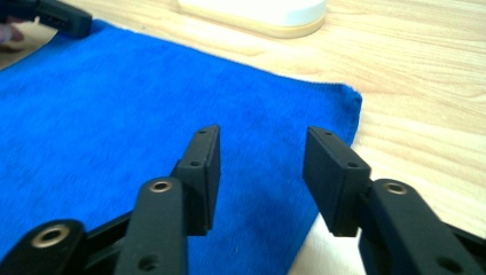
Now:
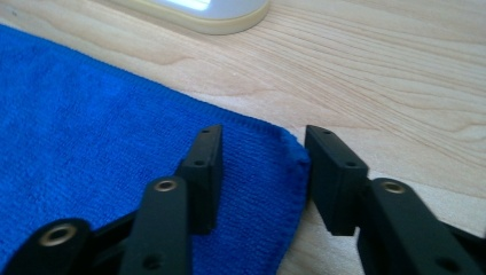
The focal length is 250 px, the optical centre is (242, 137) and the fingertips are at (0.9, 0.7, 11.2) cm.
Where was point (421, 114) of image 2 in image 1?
[443, 86]
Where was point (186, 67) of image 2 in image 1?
[266, 57]
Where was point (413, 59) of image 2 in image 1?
[438, 52]
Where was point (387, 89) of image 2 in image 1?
[417, 71]
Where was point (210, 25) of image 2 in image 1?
[280, 31]
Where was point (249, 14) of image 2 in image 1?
[309, 24]
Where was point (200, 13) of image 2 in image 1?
[272, 22]
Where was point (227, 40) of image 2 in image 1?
[294, 42]
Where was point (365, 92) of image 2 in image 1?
[399, 73]
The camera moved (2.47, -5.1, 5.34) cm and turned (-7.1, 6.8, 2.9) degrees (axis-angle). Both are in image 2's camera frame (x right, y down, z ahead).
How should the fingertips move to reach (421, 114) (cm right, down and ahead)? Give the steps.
In image 1: (443, 86)
Lens distortion: small
Without the rotation = (443, 86) rotated by (7.1, -6.8, -2.9) degrees = (401, 49)
Disparity in y = 49 − 114 = -65 px
Pixels from centre = 49 − 137 = -88 px
Depth = (focal length × move down − pixels from centre × move ahead) ÷ disparity = (250 × (-5.1) − (-88) × 5.34) ÷ (-65) = (-1275 − (-469.92)) ÷ (-65) = -805.08 ÷ (-65) = 12.4 cm
Right of the camera = (x − centre x) × depth ÷ focal length = (421 − 242) × 12.4 ÷ 250 = 8.9 cm
Down from the camera = (y − centre y) × depth ÷ focal length = (114 − 137) × 12.4 ÷ 250 = -1.1 cm
Offset = (right, down, depth) − fingertips = (8.9, -1.1, 12.4) − (0.9, 0.7, 11.2) = (8.0, -1.8, 1.2) cm
Between the fingers? no
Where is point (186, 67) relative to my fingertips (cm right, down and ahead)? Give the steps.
In image 1: (266, 57)
Lens distortion: small
Without the rotation = (266, 57) rotated by (7.1, -6.8, -2.9) degrees = (232, 21)
Disparity in x = 232 − 186 = 46 px
Pixels from centre = 232 − 242 = -10 px
Depth = (focal length × move right − pixels from centre × move ahead) ÷ disparity = (250 × 2.47 − (-10) × 5.34) ÷ 46 = (617.5 − (-53.4)) ÷ 46 = 670.9 ÷ 46 = 14.6 cm
Right of the camera = (x − centre x) × depth ÷ focal length = (186 − 242) × 14.6 ÷ 250 = -3.3 cm
Down from the camera = (y − centre y) × depth ÷ focal length = (67 − 137) × 14.6 ÷ 250 = -4.1 cm
Offset = (right, down, depth) − fingertips = (-3.3, -4.1, 14.6) − (0.9, 0.7, 11.2) = (-4.2, -4.8, 3.4) cm
Between the fingers? no
